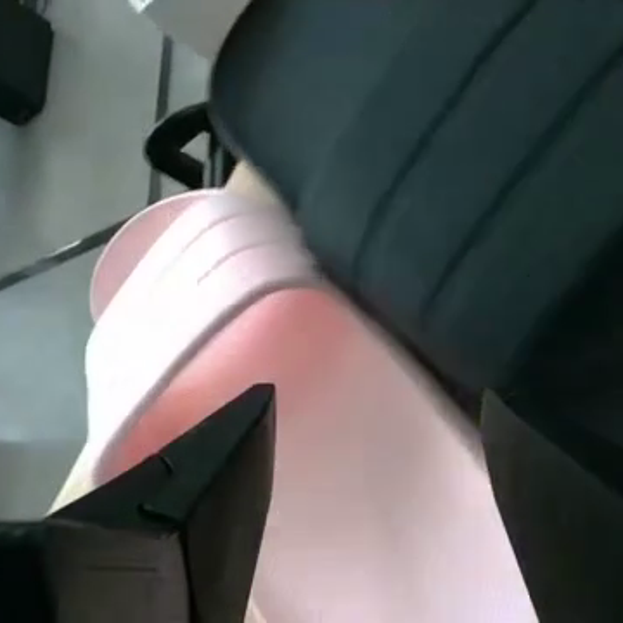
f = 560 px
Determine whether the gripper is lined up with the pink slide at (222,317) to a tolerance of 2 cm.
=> No.
